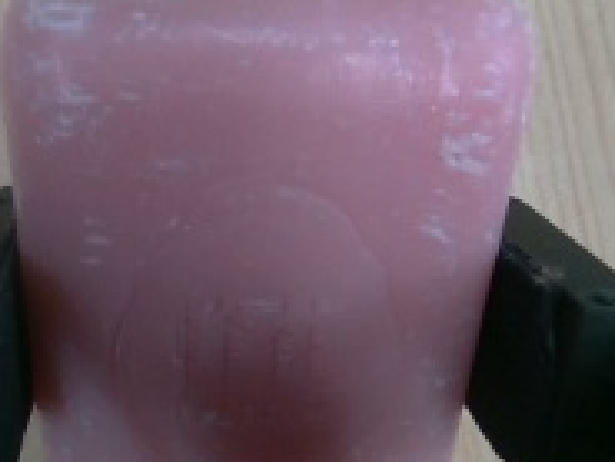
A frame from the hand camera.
<question>Quick check: how far is the surface at (294, 284) from the surface at (526, 370)?
[A] 4.2 centimetres
[B] 2.5 centimetres
[C] 1.5 centimetres
[D] 0.9 centimetres</question>
<answer>[B] 2.5 centimetres</answer>
<question>Camera-wise, the surface at (526, 370) or the surface at (536, 174), which is closer?
[A] the surface at (536, 174)
[B] the surface at (526, 370)</question>
<answer>[B] the surface at (526, 370)</answer>
<question>Calculate the distance from the surface at (254, 167) to the surface at (523, 114).</question>
<answer>2.3 centimetres.</answer>
<question>Determine the distance from the surface at (307, 413) to the surface at (536, 174).
[A] 9.5 centimetres
[B] 6.5 centimetres</question>
<answer>[A] 9.5 centimetres</answer>
